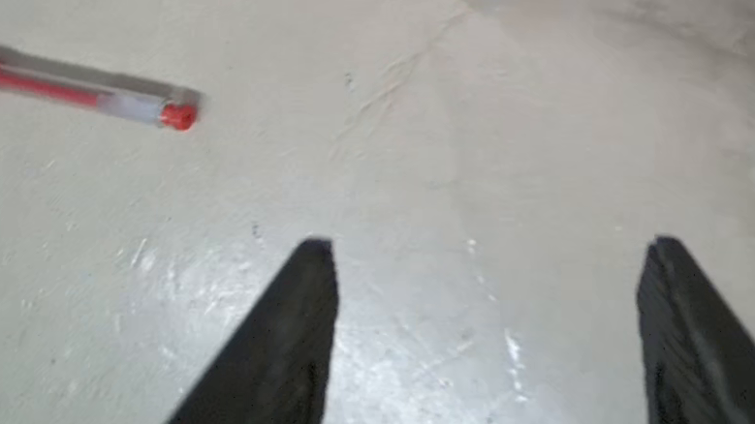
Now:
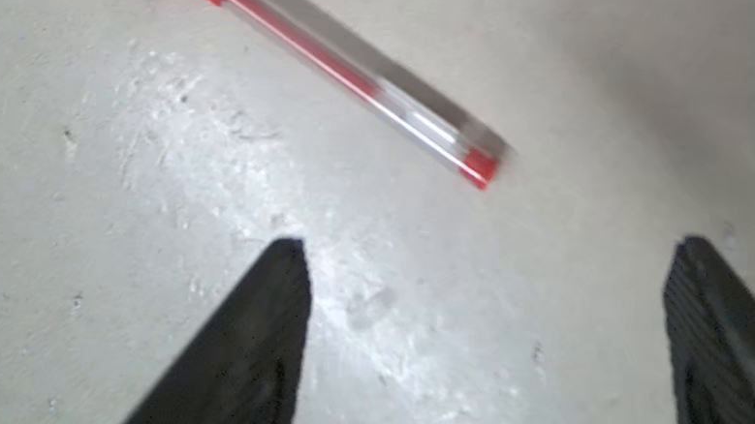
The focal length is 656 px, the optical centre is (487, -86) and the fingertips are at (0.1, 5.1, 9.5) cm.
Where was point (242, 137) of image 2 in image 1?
[31, 178]
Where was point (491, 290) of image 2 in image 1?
[216, 201]
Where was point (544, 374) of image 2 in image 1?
[264, 242]
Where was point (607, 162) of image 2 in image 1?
[264, 72]
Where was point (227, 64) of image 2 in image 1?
[10, 131]
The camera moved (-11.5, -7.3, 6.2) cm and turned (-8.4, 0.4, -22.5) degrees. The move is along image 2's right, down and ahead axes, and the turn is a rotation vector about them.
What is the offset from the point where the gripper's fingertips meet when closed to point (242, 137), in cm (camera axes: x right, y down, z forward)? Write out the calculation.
Same point in image 1: (31, 178)
Lens distortion: small
With the camera's turn undone = (31, 178) rotated by (8.4, -0.4, 22.5) degrees = (-10, -112)
Disparity in x = -10 − 242 = -252 px
Pixels from centre = -10 − 487 = -497 px
Depth = (focal length × move right − pixels from centre × move ahead) / disparity = (656 × (-11.5) − (-497) × 6.2) / (-252) = (-7544 − (-3081.4)) / (-252) = -4462.6 / (-252) = 17.7 cm
Right of the camera ≈ -6.6 cm
Down from the camera ≈ 5.6 cm
From the fingertips = (right, down, depth) − fingertips = (-6.6, 5.6, 17.7) − (0.1, 5.1, 9.5) = (-6.7, 0.5, 8.2) cm
Between the fingers? no
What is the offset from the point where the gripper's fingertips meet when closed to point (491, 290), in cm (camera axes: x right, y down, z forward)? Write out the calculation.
Same point in image 1: (216, 201)
Lens distortion: small
With the camera's turn undone = (216, 201) rotated by (8.4, -0.4, 22.5) degrees = (153, -24)
Disparity in x = 153 − 491 = -338 px
Pixels from centre = 153 − 487 = -334 px
Depth = (focal length × move right − pixels from centre × move ahead) / disparity = (656 × (-11.5) − (-334) × 6.2) / (-338) = (-7544 − (-2070.8)) / (-338) = -5473.2 / (-338) = 16.2 cm
Right of the camera ≈ 0.1 cm
Down from the camera ≈ 8.7 cm
From the fingertips = (right, down, depth) − fingertips = (0.1, 8.7, 16.2) − (0.1, 5.1, 9.5) = (0.0, 3.6, 6.7) cm
Between the fingers? no
